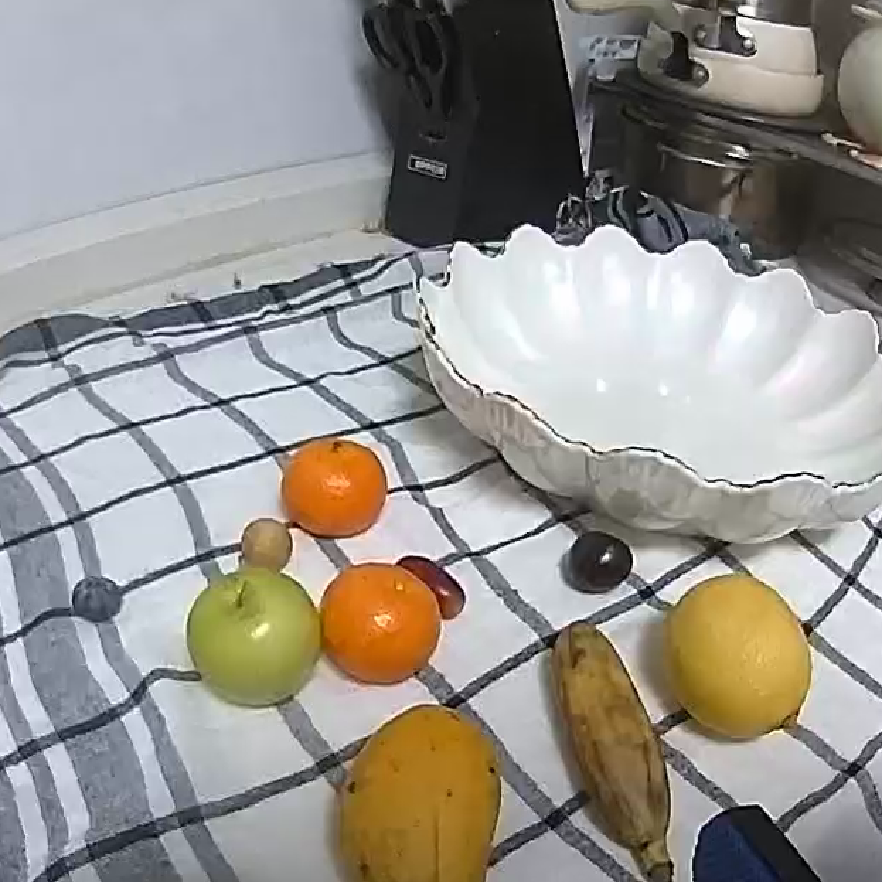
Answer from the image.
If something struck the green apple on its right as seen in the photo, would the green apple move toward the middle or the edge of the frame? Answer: the edge
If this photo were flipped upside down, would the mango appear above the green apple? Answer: yes
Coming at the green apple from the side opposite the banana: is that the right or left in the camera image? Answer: left
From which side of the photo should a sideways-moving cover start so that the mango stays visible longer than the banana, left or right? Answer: right
